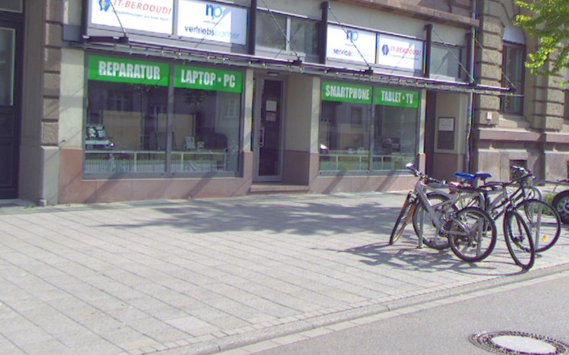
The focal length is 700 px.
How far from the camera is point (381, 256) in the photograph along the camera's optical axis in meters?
8.63

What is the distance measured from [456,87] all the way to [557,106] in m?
5.68

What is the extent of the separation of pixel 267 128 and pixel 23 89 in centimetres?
632

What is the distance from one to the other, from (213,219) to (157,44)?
3534mm

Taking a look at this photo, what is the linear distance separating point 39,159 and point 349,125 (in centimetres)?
847

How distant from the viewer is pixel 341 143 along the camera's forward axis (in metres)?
17.1

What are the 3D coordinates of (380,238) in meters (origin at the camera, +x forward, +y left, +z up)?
(10.02, -1.33, -0.81)

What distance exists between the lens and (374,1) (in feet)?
52.9

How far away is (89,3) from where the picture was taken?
36.9 ft

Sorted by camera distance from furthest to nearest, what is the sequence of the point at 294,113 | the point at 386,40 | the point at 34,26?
the point at 386,40, the point at 294,113, the point at 34,26

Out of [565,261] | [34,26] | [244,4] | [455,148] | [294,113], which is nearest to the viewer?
[565,261]

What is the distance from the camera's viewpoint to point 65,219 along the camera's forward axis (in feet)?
32.4

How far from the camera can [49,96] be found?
11048mm

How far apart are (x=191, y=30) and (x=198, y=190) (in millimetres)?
2880

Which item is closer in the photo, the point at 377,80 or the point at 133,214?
the point at 133,214

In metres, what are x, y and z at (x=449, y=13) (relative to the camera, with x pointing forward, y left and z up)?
(18.09, -4.17, 4.03)

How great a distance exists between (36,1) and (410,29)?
954 centimetres

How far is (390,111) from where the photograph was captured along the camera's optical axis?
18.6 metres

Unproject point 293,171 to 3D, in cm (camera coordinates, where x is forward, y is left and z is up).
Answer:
(1568, -19, 13)

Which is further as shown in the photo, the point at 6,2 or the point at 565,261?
the point at 6,2

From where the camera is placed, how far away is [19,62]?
11383mm

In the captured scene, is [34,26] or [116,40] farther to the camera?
[34,26]

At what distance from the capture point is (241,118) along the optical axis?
1385cm
